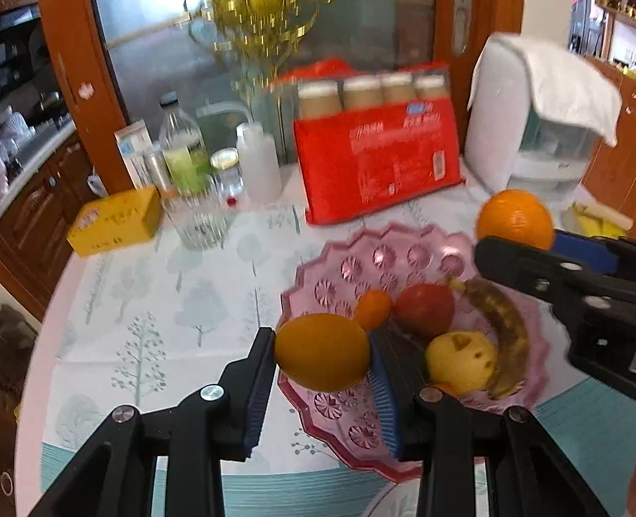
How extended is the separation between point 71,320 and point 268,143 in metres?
0.430

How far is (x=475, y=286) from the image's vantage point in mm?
291

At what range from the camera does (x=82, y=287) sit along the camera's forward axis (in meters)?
0.402

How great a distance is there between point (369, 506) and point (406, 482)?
4.2 centimetres

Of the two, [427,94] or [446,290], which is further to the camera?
[427,94]

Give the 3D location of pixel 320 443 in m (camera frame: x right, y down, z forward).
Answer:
(0.003, 0.182, 0.258)

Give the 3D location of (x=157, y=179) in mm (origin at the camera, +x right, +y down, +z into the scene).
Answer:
(-290, -143, 481)

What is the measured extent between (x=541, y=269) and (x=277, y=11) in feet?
1.718

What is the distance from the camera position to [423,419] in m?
0.071

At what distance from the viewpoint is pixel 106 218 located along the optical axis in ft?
1.448

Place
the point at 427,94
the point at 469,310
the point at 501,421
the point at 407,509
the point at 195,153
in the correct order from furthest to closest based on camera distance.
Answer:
the point at 195,153, the point at 427,94, the point at 469,310, the point at 407,509, the point at 501,421

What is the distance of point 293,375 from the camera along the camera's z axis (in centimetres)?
10.2

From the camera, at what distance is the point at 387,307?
0.304 m

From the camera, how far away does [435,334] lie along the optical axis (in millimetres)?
283

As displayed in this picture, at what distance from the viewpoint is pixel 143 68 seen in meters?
0.406

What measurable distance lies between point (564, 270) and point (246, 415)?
0.110 m

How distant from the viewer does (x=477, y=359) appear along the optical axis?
0.234 meters

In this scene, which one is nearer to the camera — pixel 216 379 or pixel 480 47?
pixel 216 379

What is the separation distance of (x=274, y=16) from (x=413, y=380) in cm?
53.9

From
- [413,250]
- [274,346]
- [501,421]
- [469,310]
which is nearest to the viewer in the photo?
[501,421]

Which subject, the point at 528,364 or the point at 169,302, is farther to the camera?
the point at 169,302

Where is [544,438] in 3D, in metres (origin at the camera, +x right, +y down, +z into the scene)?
(0.059, 0.046, 0.051)

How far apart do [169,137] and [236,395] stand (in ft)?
1.533
